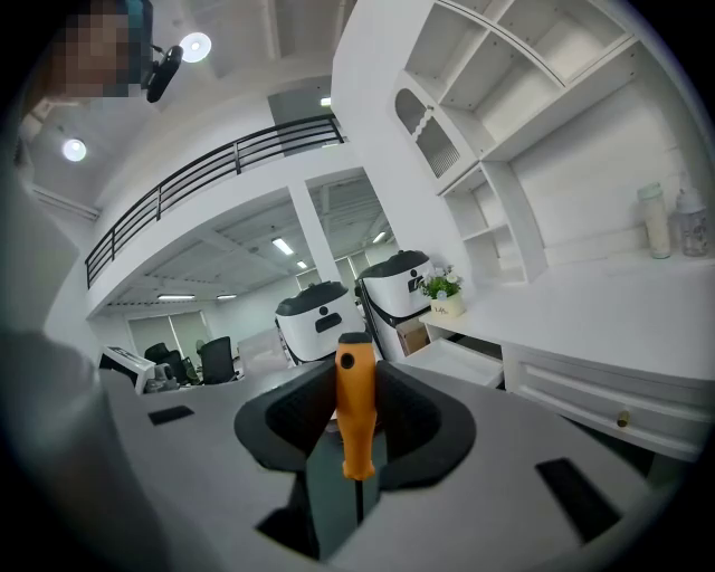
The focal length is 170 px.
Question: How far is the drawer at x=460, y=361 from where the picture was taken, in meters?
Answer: 0.566

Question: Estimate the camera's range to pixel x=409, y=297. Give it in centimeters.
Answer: 108.9

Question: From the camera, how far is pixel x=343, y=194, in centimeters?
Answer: 290.3

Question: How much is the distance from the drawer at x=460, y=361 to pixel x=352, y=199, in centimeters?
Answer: 334.1

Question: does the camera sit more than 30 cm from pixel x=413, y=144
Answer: yes

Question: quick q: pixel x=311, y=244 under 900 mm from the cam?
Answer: no

